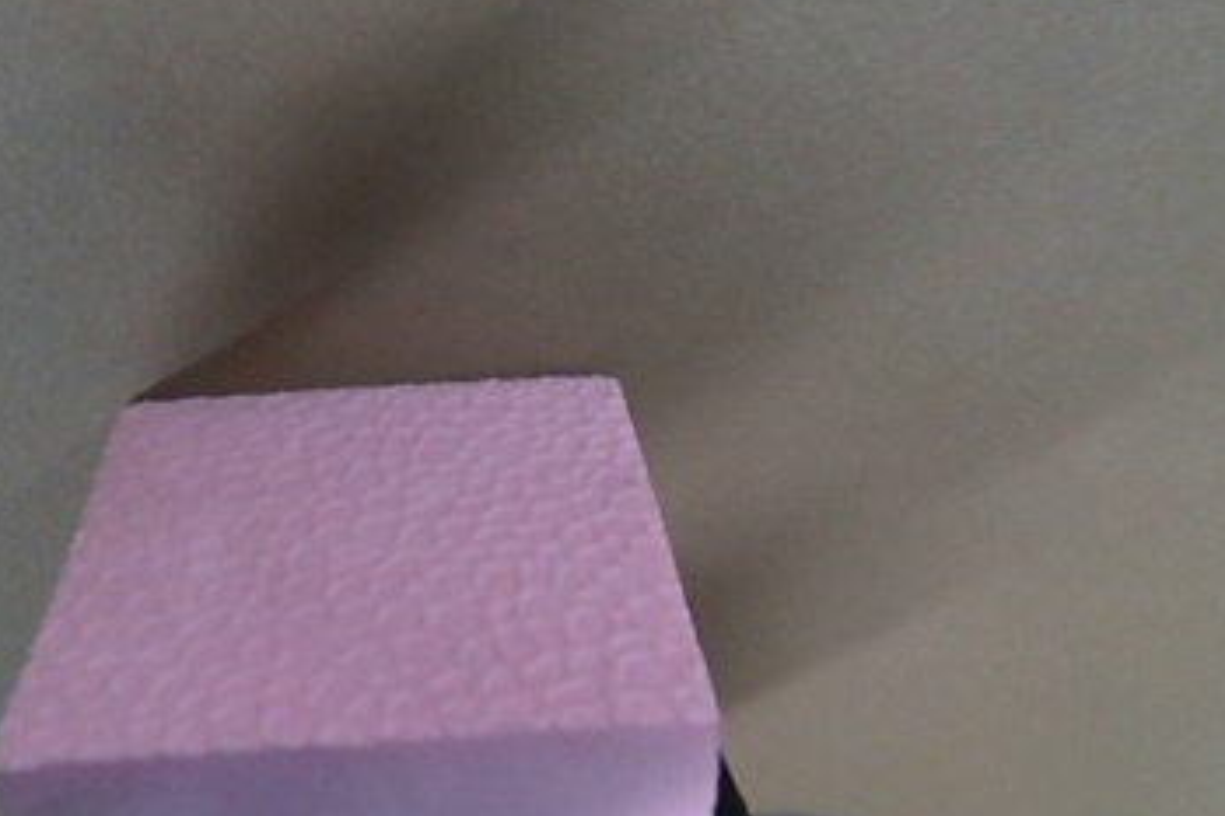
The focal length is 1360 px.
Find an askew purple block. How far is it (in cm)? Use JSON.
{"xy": [358, 740], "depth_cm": 10.4}
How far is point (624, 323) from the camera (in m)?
0.160
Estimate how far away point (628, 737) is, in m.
0.105
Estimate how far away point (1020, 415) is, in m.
0.169
